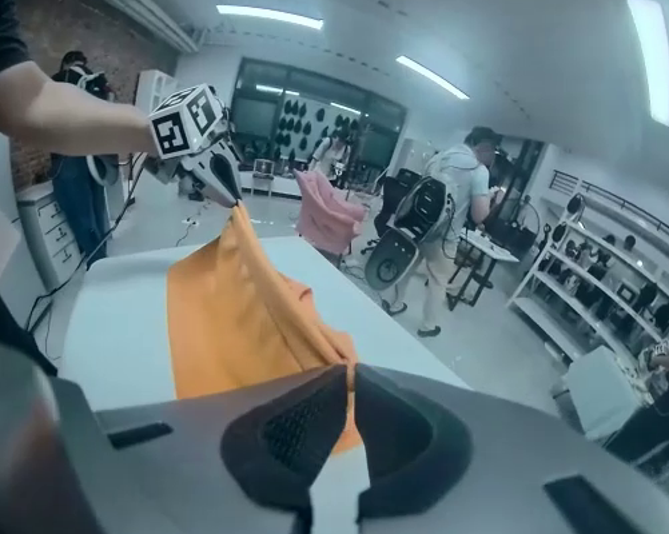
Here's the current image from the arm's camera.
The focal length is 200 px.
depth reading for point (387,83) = 3.01 meters.
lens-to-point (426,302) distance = 1.43 meters.
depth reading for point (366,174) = 4.27 meters.
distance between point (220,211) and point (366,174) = 3.11 meters.
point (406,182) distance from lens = 1.88 meters.
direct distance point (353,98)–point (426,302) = 4.20 meters.
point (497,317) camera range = 1.96 meters.
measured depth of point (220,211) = 2.72 meters.
